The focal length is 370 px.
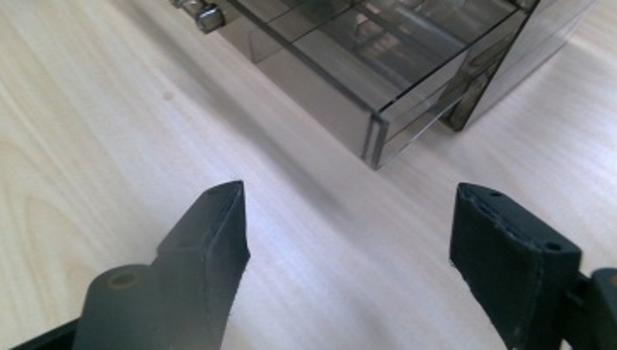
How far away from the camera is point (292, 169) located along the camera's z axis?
0.598ft

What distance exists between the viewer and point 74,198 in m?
0.169

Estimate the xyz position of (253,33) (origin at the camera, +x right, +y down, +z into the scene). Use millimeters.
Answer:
(-23, -60, 158)

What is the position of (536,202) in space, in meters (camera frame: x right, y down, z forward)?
(0.111, 0.013, 0.178)

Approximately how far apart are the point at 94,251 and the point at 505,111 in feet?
0.724

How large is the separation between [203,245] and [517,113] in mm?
203

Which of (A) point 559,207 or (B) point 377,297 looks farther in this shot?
(A) point 559,207

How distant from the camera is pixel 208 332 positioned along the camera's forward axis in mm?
71

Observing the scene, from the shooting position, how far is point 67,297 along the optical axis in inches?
5.68

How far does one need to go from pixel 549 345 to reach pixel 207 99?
0.186 meters

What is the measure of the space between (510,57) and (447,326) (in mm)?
120

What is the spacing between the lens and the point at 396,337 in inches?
5.54

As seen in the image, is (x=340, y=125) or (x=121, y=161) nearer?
(x=340, y=125)

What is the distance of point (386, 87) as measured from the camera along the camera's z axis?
0.216m

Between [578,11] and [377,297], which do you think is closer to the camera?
[377,297]

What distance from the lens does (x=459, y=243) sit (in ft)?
0.311

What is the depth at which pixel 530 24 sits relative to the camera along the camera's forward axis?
152mm
